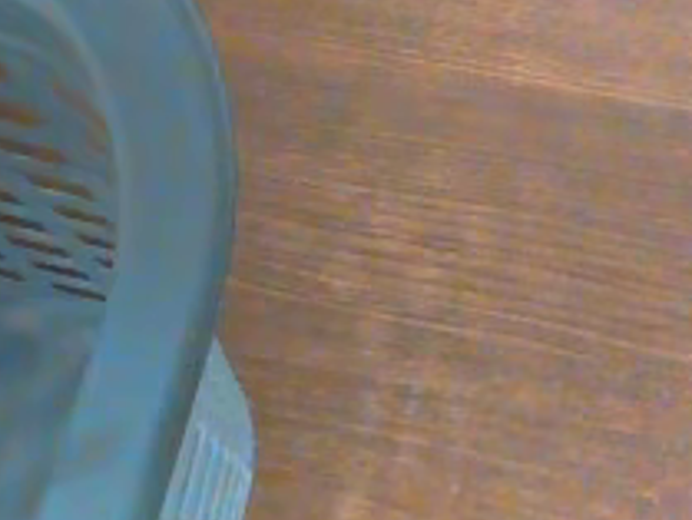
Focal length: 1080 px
Pixel [147, 31] and pixel [48, 263]: which is further from the camera?
Pixel [48, 263]

What's farther from the viewpoint: pixel [71, 495] or pixel [375, 322]?
Pixel [375, 322]

the depth at pixel [87, 491]?
5.7 inches

At what distance from the camera does pixel [312, 11] appear?
19.3 inches

Under 20 inches from the camera, pixel [673, 269]?
Yep

